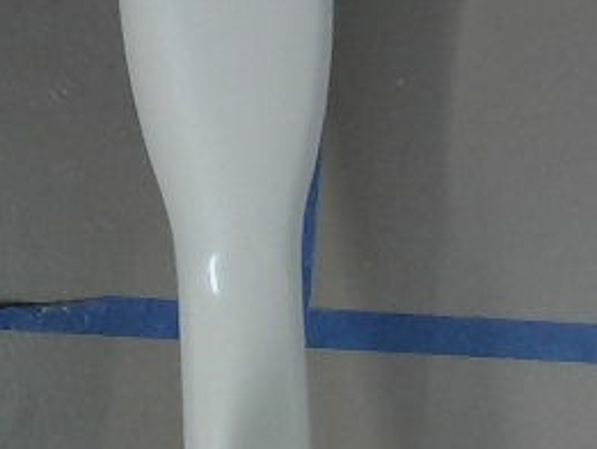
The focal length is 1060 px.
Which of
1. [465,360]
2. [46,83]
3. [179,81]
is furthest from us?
[465,360]

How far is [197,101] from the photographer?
0.187 m

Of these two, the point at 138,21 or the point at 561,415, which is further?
the point at 561,415

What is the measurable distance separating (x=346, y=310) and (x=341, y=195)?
28 millimetres

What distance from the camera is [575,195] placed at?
0.254 meters

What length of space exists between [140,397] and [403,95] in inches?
3.72

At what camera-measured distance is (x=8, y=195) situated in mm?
243

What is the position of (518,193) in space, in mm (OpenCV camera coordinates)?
(51, -7, 253)

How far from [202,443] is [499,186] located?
0.104 meters

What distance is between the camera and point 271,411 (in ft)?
0.613

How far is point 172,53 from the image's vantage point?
0.610 feet

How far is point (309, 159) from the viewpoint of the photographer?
19.4cm

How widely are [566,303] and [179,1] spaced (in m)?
0.126

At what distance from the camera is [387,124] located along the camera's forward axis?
0.811ft

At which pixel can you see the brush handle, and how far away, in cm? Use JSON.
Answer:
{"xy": [232, 351], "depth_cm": 18.7}

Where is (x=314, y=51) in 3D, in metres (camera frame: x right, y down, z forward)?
(0.003, -0.030, 0.191)

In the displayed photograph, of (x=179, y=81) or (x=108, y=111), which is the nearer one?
(x=179, y=81)

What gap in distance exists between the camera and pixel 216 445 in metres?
0.184
